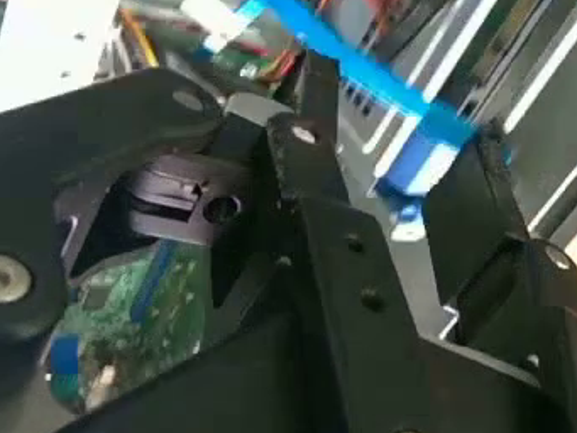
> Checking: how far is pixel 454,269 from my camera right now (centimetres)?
13.3 centimetres.
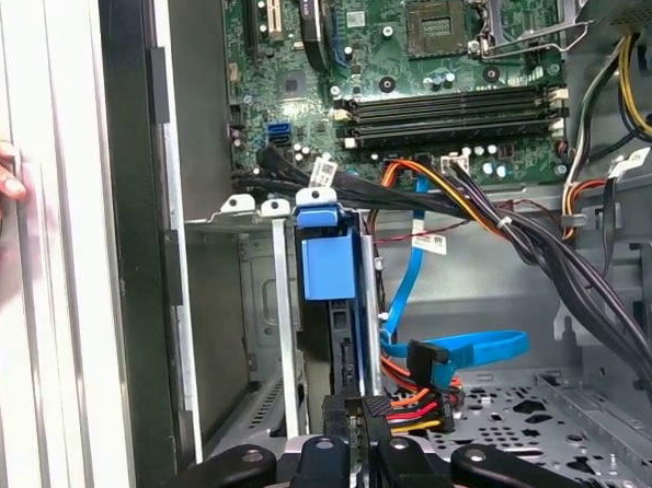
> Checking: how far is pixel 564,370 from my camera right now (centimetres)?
32.5 centimetres.
